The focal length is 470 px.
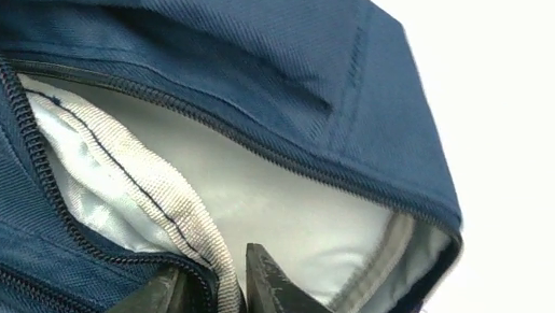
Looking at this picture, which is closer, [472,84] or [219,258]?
[219,258]

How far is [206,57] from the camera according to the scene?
135mm

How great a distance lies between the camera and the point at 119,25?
5.32 inches

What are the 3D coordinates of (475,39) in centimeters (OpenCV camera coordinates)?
(16.3, -9.7, 41.9)

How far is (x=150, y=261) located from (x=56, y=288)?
0.128 ft

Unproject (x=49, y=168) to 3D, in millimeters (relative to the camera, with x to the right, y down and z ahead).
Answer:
(-63, 3, 122)

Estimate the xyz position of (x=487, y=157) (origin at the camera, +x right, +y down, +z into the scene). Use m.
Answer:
(0.198, 0.002, 0.471)

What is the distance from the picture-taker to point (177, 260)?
0.117 meters

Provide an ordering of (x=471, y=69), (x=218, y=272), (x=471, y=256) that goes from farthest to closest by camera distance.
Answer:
(x=471, y=256) > (x=471, y=69) > (x=218, y=272)

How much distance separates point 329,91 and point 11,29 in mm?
99

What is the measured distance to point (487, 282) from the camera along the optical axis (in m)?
0.554

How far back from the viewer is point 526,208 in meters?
0.481

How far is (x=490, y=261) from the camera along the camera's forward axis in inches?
21.07

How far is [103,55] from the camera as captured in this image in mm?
132

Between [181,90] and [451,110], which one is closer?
[181,90]

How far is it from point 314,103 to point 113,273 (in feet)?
0.254

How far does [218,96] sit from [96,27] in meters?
0.042

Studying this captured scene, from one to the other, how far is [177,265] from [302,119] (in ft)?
0.176

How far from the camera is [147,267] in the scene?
0.128 metres

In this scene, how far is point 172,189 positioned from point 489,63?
14.88 inches

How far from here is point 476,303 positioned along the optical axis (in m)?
0.581

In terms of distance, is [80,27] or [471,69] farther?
[471,69]

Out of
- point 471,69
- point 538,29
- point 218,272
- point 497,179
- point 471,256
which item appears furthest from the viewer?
point 471,256
